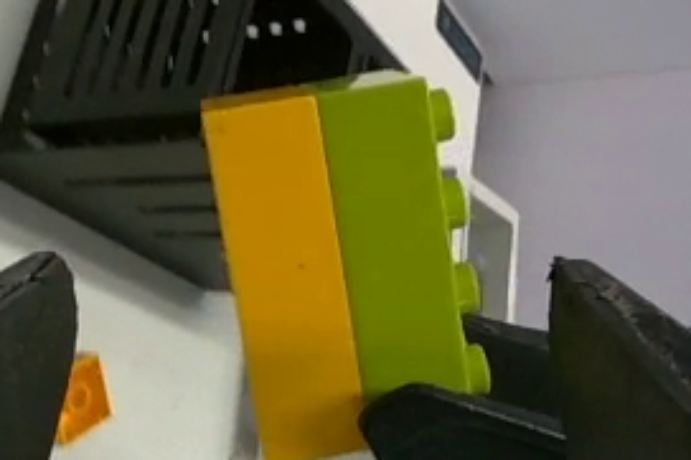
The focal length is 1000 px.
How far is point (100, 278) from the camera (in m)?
0.49
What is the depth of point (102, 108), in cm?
39.9
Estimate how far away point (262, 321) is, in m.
0.17
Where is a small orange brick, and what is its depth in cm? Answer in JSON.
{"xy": [85, 412], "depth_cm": 45.1}
